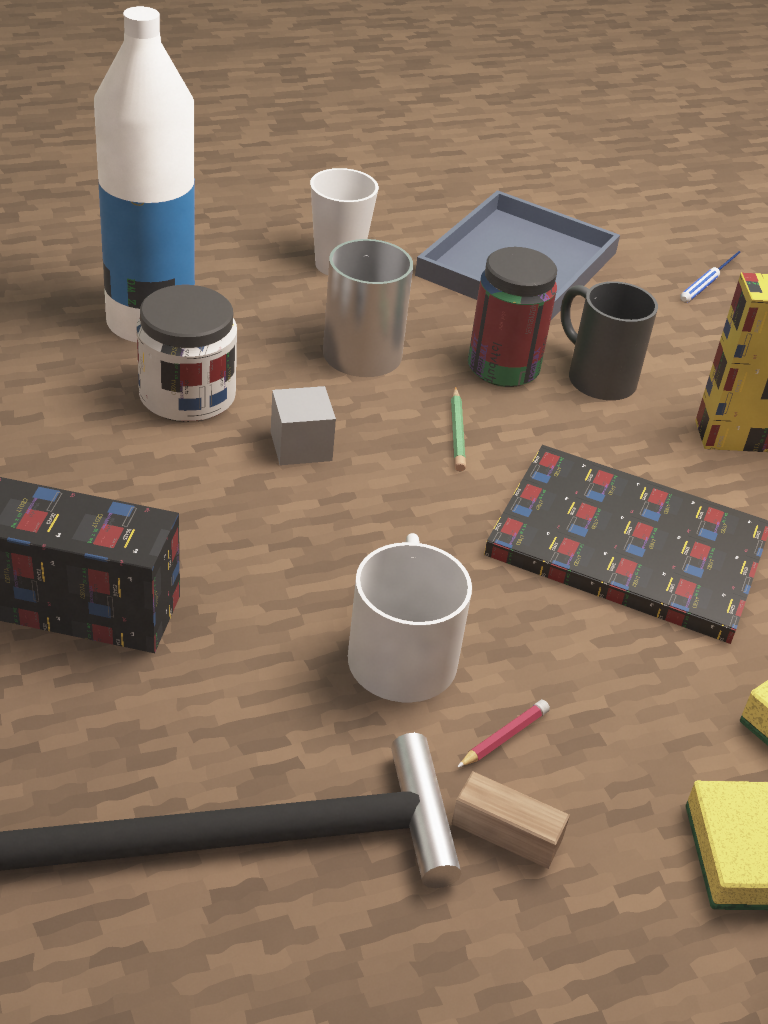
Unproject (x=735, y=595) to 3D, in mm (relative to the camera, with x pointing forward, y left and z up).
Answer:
(1114, -289, -69)

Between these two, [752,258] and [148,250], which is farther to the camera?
[752,258]

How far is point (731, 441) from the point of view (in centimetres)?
127.8

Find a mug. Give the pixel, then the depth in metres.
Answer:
[609, 338], 1.283 metres

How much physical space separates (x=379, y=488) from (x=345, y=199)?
40.2 centimetres

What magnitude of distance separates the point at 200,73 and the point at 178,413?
748 mm

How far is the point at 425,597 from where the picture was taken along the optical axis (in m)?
1.057

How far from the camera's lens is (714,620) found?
1.090 m

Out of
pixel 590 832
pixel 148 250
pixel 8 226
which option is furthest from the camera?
pixel 8 226

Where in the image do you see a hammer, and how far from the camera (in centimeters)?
(262,825), 89.9 centimeters

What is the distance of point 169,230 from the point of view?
1255mm

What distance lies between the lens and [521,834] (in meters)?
0.911

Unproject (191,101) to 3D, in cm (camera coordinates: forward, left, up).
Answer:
(120.8, 17.2, 36.6)

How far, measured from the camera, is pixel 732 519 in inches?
46.66

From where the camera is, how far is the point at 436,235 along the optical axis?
1535mm

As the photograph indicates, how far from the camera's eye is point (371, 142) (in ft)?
5.545

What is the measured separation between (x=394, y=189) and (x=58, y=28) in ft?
1.950

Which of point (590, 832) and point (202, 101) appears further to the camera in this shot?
point (202, 101)

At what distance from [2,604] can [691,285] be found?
2.737 ft
